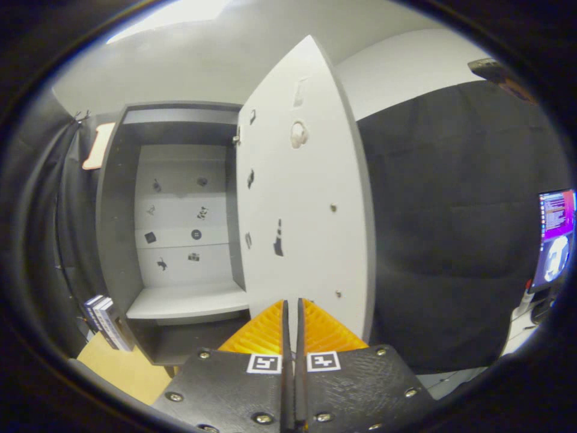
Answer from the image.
Question: Which one is closer up, the bare white shelf at pixel (187, 301) or the grey cabinet at pixel (174, 211)?
Answer: The bare white shelf.

Question: Need to know if the surface at (385, 185) is further from the camera than the surface at (288, 220). Yes or no?
Answer: Yes.

Question: Now find how far the grey cabinet at pixel (174, 211) is from the bare white shelf at pixel (187, 301).
Answer: 38.0 cm.

Question: Which sits in front relative to the camera, the surface at (260, 230) or the surface at (164, 170)?
Answer: The surface at (260, 230).

Question: How far back from the lens is the surface at (146, 125)?
Answer: 38.1 cm.

Question: Which sits closer to the camera, the surface at (359, 147) or the surface at (395, 90), in this frame?
Answer: The surface at (359, 147).

